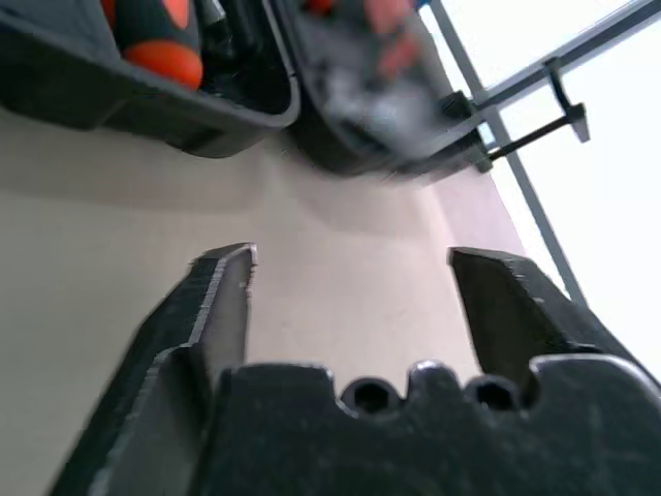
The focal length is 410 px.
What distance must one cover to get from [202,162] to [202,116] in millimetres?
25

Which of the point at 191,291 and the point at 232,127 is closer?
the point at 191,291

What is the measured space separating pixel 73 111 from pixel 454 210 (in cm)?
34.0

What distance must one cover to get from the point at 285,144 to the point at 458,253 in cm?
11.5

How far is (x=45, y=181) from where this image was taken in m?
0.096

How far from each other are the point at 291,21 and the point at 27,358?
169 millimetres

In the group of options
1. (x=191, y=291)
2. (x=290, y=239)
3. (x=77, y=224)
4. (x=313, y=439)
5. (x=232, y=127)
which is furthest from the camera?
(x=290, y=239)

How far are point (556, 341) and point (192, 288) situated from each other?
64 mm

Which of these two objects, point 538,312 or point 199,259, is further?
point 199,259

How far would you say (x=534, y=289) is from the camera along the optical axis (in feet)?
0.240

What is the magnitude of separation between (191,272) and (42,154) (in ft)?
0.157

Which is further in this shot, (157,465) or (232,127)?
(232,127)

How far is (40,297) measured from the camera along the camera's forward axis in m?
0.086

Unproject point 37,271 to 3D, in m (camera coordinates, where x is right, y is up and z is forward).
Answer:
(-0.063, -0.006, 0.088)

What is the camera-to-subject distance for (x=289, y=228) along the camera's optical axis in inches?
6.60

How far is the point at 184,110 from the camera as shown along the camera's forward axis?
115 millimetres

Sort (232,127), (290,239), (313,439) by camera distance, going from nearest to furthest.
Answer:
1. (313,439)
2. (232,127)
3. (290,239)

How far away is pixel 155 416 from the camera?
0.201 ft

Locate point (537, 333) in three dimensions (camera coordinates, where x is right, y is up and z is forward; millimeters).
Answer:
(35, -15, 69)

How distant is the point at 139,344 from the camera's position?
0.216ft

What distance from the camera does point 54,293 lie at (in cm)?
8.7

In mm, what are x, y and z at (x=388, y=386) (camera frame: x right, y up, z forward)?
(9, -22, 64)

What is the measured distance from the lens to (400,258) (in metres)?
0.240
